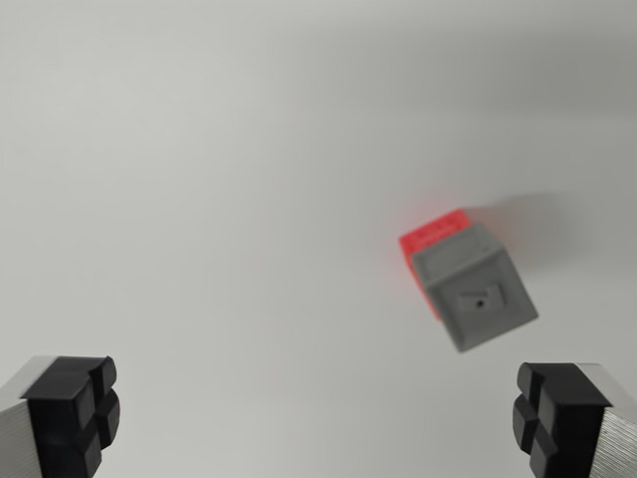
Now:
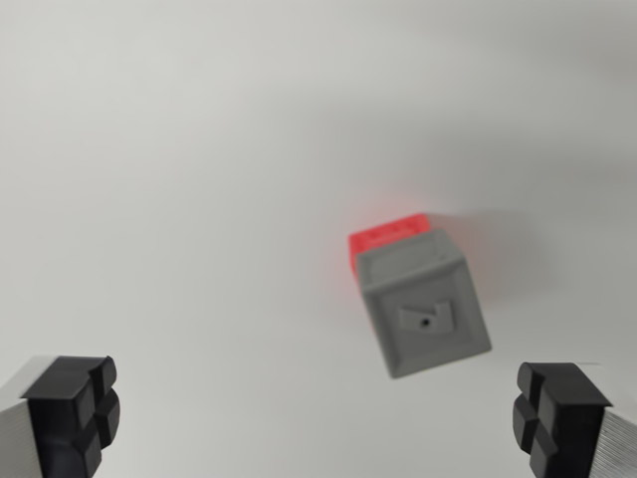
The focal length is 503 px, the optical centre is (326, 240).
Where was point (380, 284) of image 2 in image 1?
[438, 279]
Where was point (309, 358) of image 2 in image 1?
[382, 346]
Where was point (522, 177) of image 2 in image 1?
[542, 163]
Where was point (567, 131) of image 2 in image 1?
[575, 118]
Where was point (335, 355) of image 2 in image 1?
[404, 340]
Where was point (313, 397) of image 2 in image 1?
[390, 380]
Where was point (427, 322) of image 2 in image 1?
[481, 303]
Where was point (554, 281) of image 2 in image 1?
[586, 246]
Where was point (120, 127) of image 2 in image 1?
[198, 183]
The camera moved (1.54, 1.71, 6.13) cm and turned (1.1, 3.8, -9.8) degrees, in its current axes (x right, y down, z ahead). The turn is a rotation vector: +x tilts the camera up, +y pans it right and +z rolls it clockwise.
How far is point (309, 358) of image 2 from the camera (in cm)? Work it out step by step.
Same point in image 1: (382, 346)
Lens distortion: small
Without the rotation = (382, 346) rotated by (-1.1, -3.8, 9.8) degrees = (329, 361)
Parallax in x = 329 - 309 = 20 px
Pixels from centre = 329 - 326 = 3 px
Depth = (focal length × move right - pixels from centre × move ahead) / parallax = (503 × 1.54 - 3 × 6.13) / 20 = (774.62 - 18.39) / 20 = 756.23 / 20 = 37.8 cm
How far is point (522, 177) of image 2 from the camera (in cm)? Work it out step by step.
Same point in image 1: (542, 163)
Lens distortion: small
Without the rotation = (542, 163) rotated by (-1.1, -3.8, 9.8) degrees = (512, 209)
Parallax in y = 209 - 177 = 32 px
Pixels from centre = 209 - 240 = -31 px
Depth = (focal length × move down - pixels from centre × move ahead) / parallax = (503 × 1.71 - (-31) × 6.13) / 32 = (860.13 - (-190.03)) / 32 = 1050.16 / 32 = 32.8 cm
